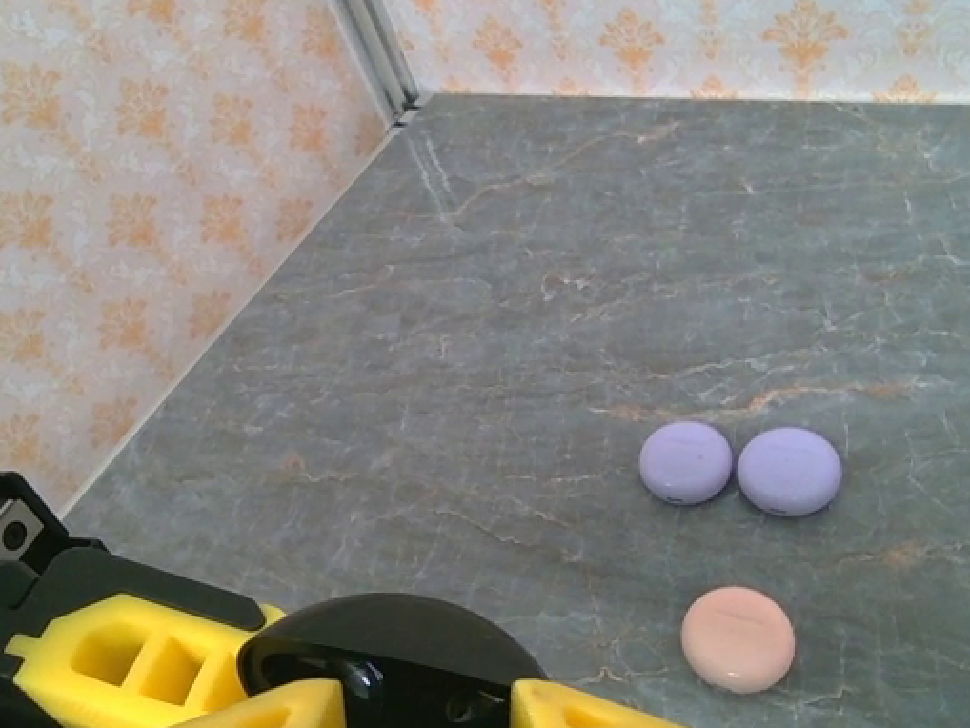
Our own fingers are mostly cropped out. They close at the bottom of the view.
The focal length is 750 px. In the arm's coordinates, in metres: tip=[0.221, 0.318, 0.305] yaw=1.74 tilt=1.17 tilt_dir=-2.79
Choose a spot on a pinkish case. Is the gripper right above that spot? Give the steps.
Pinkish case: at (738, 639)
Spot straight below the gripper: (439, 724)
Error right in the picture ≈ 0.044 m
Error up in the picture ≈ 0.111 m
Picture right, in the arm's axes = (cos(yaw), sin(yaw)) = (cos(1.74), sin(1.74)) = (-0.168, 0.986)
Picture up, in the arm's axes = (-sin(yaw), cos(yaw)) = (-0.986, -0.168)
Move = error right × picture right + error up × picture up = 0.044 × (-0.168, 0.986) + 0.111 × (-0.986, -0.168) = (-0.117, 0.025) m
New position = tip + move = (0.221, 0.318) + (-0.117, 0.025) = (0.104, 0.343) m
Length of the move = √((-0.117)² + 0.025²) = 0.120 m
Lined up (within 0.02 m)? 0.120 ≥ 0.02, so no
